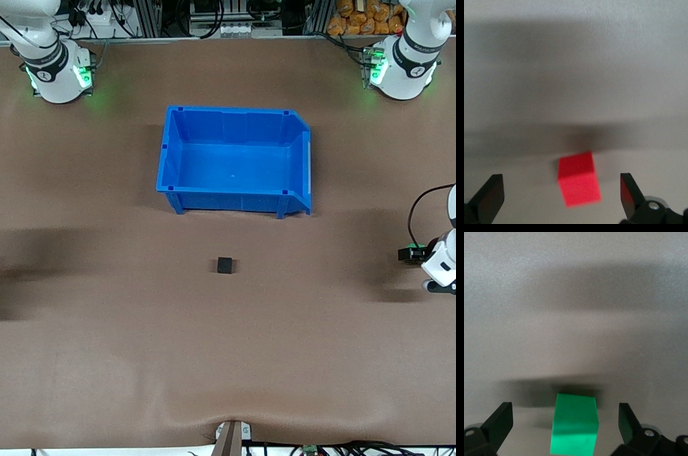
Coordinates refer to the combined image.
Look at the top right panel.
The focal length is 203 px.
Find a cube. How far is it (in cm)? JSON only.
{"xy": [579, 179], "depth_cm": 18.4}
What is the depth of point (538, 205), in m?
0.233
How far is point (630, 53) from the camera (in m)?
0.174
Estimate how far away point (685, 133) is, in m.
0.201
